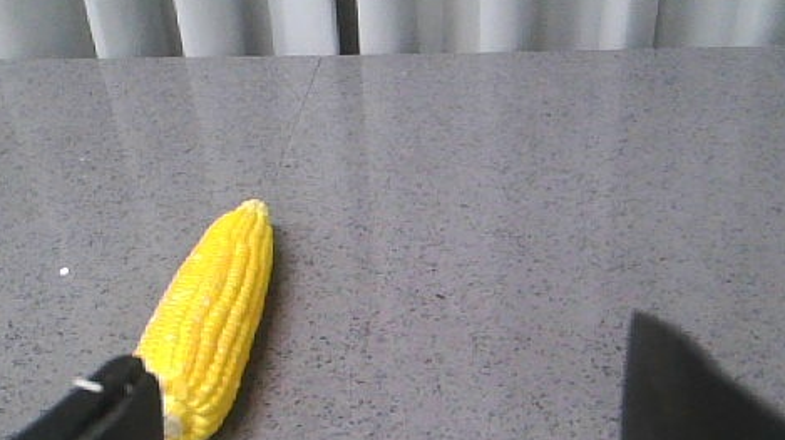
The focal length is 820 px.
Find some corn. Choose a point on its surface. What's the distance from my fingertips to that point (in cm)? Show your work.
Where the fingertips would meet: at (402, 409), depth ≈ 11.7 cm
Corn: at (194, 343), depth ≈ 37.2 cm
Forward = object depth − fingertip depth = 37.2 − 11.7 = 25.5 cm
Right of the fingertips ≈ -8.7 cm
Down from the fingertips ≈ 4.1 cm
Distance = √(forward² + right² + down²) = √(25.5² + (-8.7)² + 4.1²) = 27.3 cm
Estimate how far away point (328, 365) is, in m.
0.422
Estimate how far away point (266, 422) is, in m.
0.392
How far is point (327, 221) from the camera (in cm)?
53.6
